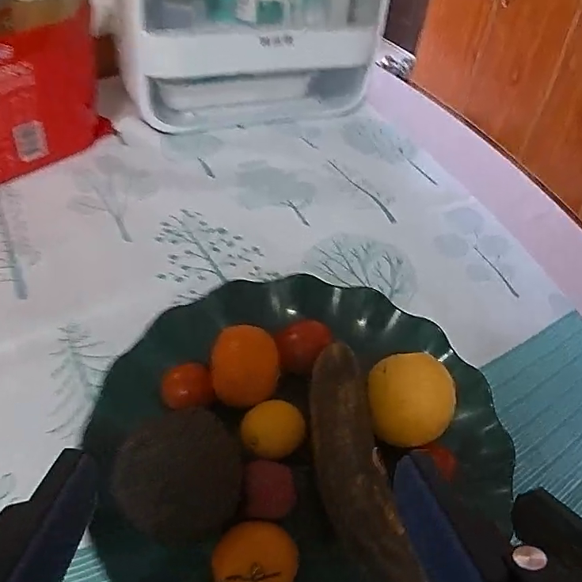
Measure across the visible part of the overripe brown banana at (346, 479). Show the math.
Real span ~ 3.5 cm
Endpoints: (316, 488), (384, 468)
Apparent span = sqrt((384 - 316)**2 + (488 - 468)**2) = 71 px
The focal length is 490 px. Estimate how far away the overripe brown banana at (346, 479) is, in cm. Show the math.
Distance from the camera = focal length * real span / apparent span = 490 * 3.5 / 71 = 24.2 cm
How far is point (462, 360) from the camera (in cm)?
28.4
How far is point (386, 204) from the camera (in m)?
0.403
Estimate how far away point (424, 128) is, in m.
0.494
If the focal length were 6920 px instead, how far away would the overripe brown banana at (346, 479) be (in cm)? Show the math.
Distance from the camera = focal length * real span / apparent span = 6920 * 3.5 / 71 = 341.1 cm
